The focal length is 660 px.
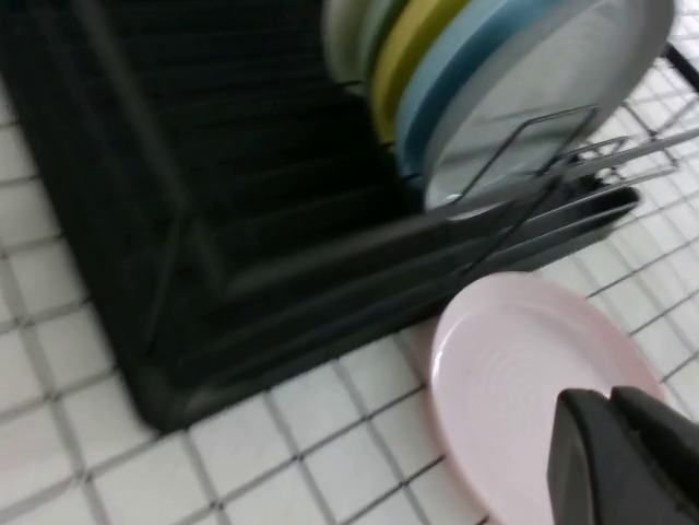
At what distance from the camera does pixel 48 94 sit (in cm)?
40.6

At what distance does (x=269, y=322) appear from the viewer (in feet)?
1.218

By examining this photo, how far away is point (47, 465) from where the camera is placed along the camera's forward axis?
31.1cm

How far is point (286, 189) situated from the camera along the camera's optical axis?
1.471 feet

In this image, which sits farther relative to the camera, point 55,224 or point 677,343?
point 677,343

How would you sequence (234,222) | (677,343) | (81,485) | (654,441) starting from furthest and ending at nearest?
1. (677,343)
2. (234,222)
3. (81,485)
4. (654,441)

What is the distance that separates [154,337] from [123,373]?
0.095 feet

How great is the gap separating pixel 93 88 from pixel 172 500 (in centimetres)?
26.1

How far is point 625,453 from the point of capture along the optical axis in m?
0.089

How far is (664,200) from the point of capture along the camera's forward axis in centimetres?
67.0

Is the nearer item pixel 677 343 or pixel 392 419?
pixel 392 419

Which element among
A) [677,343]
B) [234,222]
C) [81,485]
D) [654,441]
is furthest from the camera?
[677,343]

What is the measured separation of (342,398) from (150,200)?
16.1 cm

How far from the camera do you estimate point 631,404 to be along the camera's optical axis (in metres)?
0.106

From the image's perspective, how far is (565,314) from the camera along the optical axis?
488 millimetres

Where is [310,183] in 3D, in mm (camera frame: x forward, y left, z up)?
(461, 29, 60)

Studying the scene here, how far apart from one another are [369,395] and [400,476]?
5.0 centimetres

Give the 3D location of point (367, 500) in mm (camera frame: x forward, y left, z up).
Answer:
(365, -9, -126)

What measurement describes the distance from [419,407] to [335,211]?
143 millimetres

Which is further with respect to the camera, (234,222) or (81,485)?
(234,222)

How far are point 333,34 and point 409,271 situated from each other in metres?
0.167

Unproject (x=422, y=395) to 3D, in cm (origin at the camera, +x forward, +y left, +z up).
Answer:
(41.7, -4.4, -7.9)

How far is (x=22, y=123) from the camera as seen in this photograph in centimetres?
40.1
